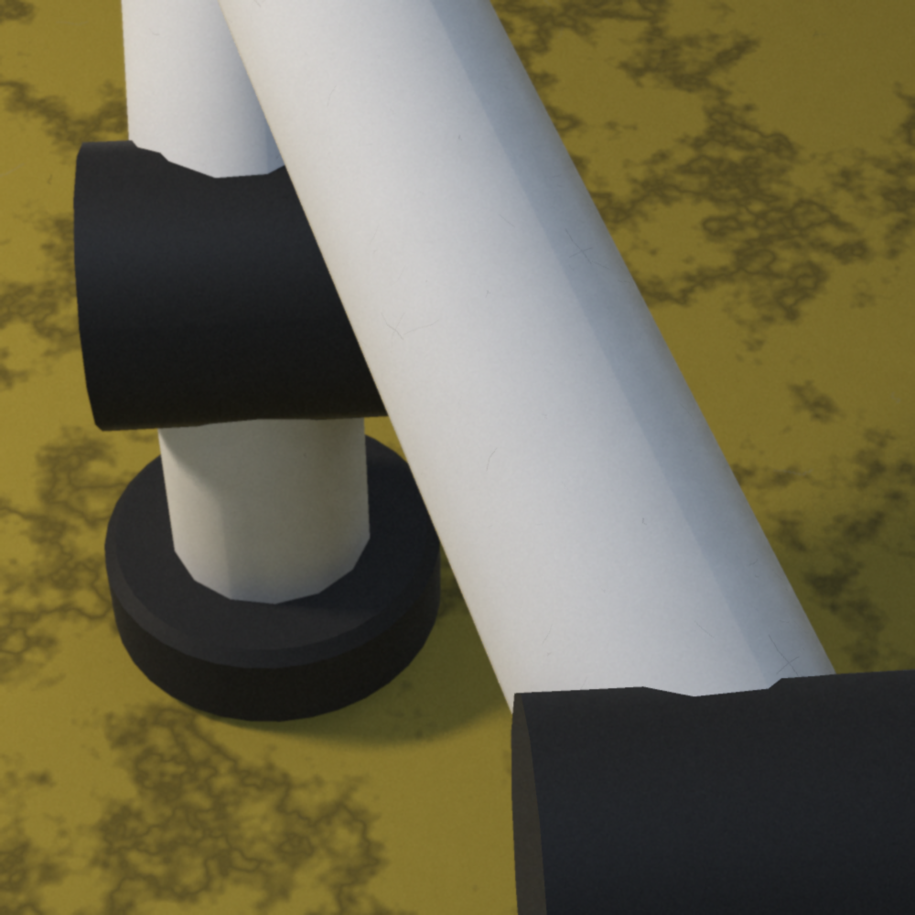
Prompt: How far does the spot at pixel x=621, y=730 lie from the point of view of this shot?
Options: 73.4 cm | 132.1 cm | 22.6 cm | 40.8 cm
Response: 40.8 cm

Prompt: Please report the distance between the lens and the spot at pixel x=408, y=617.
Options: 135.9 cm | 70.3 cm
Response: 70.3 cm

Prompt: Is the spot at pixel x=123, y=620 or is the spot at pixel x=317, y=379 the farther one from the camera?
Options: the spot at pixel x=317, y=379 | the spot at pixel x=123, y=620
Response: the spot at pixel x=123, y=620

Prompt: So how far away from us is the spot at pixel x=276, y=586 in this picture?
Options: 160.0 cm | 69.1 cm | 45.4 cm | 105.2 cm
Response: 69.1 cm

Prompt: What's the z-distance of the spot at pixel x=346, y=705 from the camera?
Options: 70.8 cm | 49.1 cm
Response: 70.8 cm

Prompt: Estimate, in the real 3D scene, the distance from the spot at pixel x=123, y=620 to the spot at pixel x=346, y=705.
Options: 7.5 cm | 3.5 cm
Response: 7.5 cm

